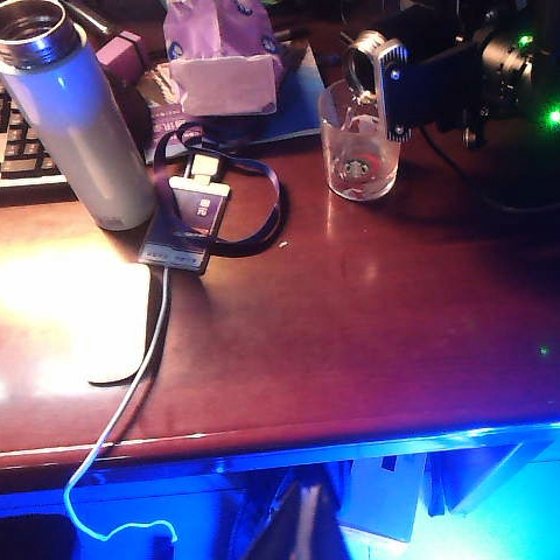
Along the tool's pointing axis, how far past the tip is the white bottle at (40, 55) in m? 0.318
how far till the fingertips are even with the cup at (362, 160)
(in m) 0.414
Sideways, where's the white bottle compared to the fingertips in m? Positive means right. -0.208
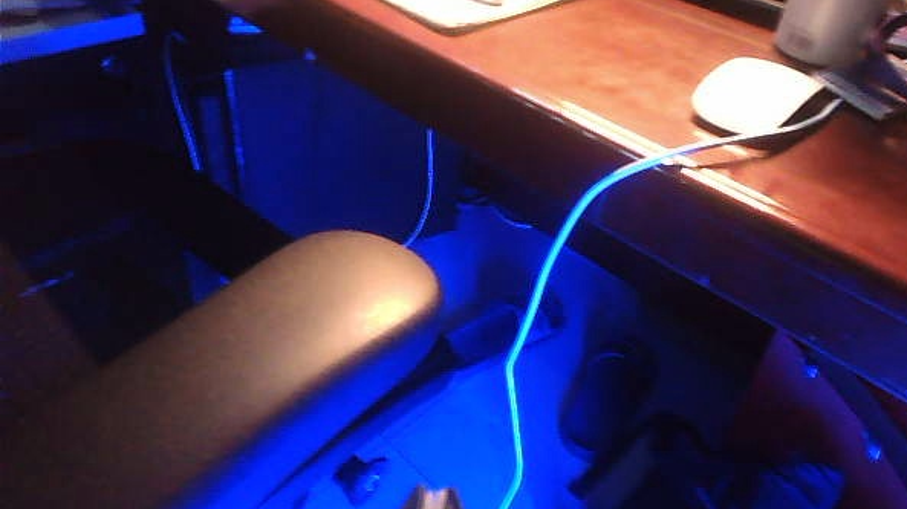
Along the tool's pointing axis, how far past the tip is the mouse at (750, 95) in m? 0.370
Sideways, where's the mouse at (750, 95) compared to the fingertips in m? Count right as positive. 0.166
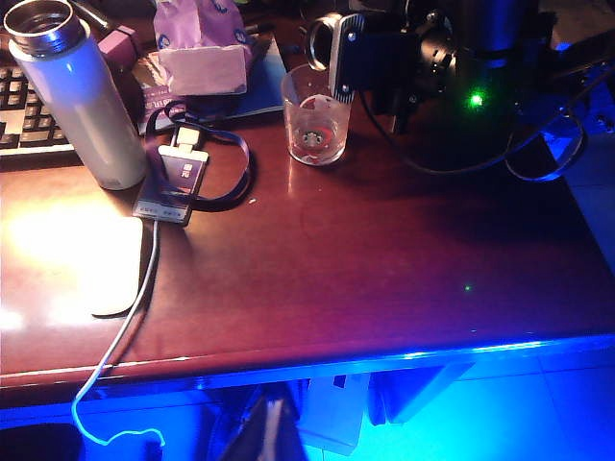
Along the tool's pointing axis, how far past the tip is the white bottle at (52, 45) in m? 0.318
Sideways, where's the cup at (317, 117) compared to the fingertips in m? Use signs: + is right. 0.007
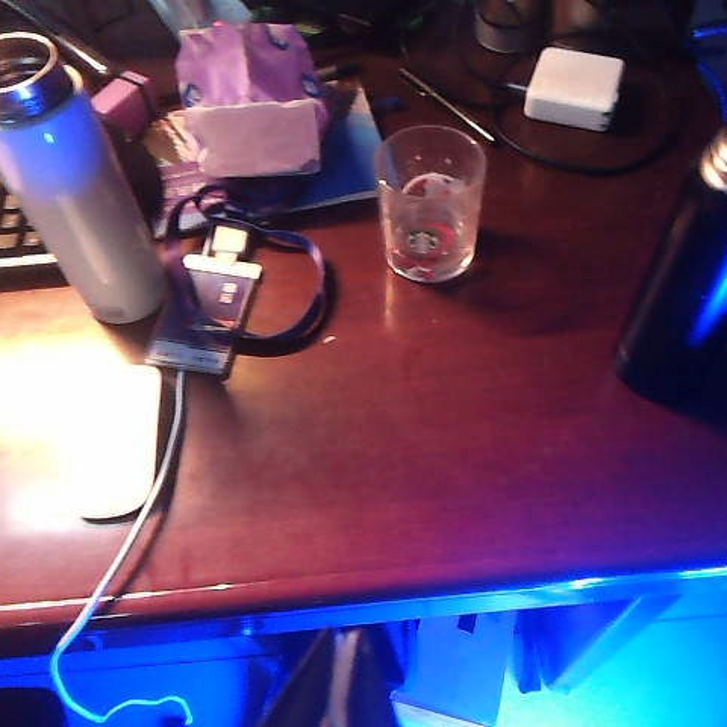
Along the tool's pointing axis, how far past the tip is the white bottle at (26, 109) in m? 0.324
Sideways, where's the white bottle compared to the fingertips in m? Count right as positive. -0.200
